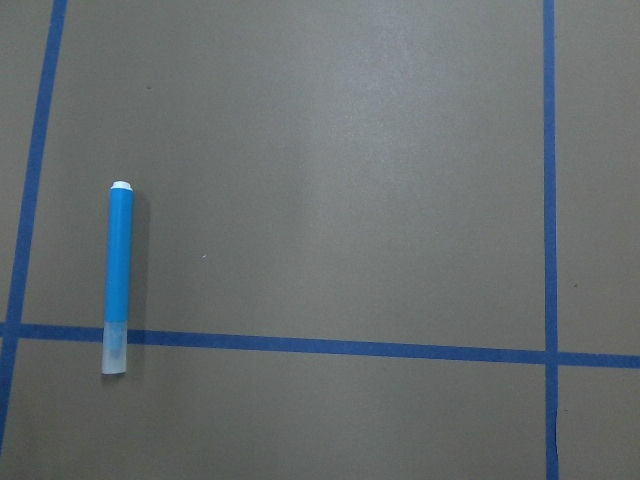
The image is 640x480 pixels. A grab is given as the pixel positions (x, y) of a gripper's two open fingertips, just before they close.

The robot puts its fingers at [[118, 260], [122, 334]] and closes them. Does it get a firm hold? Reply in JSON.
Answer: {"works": false, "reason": "too_narrow"}

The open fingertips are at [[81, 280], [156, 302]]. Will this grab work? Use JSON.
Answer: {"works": true}

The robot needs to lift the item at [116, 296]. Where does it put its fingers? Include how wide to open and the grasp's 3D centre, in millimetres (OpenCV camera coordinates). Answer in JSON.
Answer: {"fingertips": [[93, 275], [147, 275]], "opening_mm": 37, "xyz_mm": [-141, 26, 326]}

